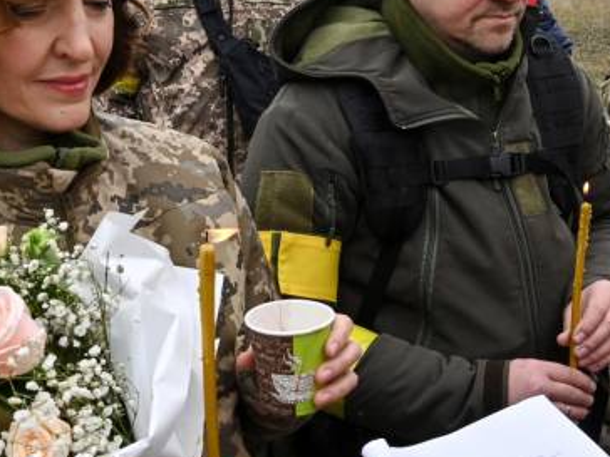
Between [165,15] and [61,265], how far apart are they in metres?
3.88

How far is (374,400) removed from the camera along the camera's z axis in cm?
218

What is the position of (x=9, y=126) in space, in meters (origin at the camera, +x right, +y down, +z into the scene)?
(-0.56, -0.19, 1.70)

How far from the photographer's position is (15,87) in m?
1.61

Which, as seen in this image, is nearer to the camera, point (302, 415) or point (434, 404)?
point (302, 415)

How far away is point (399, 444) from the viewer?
240cm

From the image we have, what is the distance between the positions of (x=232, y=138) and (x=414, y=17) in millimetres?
2746

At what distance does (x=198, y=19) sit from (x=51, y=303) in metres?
3.91

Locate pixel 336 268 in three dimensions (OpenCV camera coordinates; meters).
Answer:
(0.07, 0.09, 2.25)

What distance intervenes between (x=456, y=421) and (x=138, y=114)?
3.30 metres

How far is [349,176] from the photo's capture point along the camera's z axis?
2.24 meters

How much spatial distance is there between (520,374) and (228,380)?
0.77m

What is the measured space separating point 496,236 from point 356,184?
36cm

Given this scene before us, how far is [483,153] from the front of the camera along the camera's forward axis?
2340mm

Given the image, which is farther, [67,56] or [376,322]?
[376,322]

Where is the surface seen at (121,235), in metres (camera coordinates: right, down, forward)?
(-0.29, 0.01, 1.45)

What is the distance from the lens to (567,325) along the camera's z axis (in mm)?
2428

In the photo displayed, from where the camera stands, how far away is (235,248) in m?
1.81

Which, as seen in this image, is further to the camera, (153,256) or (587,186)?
(587,186)

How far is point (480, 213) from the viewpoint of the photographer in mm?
2291

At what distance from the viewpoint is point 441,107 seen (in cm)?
225
